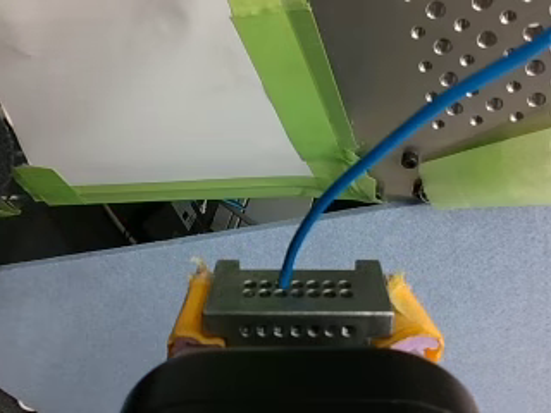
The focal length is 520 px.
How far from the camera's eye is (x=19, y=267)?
0.456m

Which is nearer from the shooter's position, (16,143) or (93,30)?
(93,30)

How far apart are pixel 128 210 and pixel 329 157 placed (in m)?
0.552

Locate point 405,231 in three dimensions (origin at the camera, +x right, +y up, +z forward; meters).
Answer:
(0.093, -0.018, 0.370)

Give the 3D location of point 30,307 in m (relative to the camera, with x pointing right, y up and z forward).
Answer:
(-0.230, -0.095, 0.493)

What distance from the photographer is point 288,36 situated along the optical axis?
10.78 inches

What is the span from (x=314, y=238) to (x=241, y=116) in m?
0.114

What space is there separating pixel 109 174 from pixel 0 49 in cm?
12.1

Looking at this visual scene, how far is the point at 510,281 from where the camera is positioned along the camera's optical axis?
38.8 centimetres

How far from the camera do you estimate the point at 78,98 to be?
15.01 inches

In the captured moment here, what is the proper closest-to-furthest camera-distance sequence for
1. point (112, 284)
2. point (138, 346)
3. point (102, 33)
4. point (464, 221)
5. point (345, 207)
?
point (102, 33) < point (464, 221) < point (345, 207) < point (112, 284) < point (138, 346)

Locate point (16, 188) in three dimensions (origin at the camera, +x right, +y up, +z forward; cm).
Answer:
(-25.5, 1.8, 52.0)

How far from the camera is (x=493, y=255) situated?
373 millimetres

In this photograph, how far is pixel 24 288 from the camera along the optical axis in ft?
1.557

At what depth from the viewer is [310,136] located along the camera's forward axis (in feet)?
1.084

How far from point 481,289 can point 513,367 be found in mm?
114

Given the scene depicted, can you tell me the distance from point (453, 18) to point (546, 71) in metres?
0.054

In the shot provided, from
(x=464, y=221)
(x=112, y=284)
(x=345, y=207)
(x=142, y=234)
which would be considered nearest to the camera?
(x=464, y=221)

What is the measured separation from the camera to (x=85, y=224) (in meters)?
0.763

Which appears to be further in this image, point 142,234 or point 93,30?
point 142,234

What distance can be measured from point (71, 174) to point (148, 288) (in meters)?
0.122

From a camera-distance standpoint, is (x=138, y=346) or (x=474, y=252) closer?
(x=474, y=252)

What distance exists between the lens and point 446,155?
31.0cm
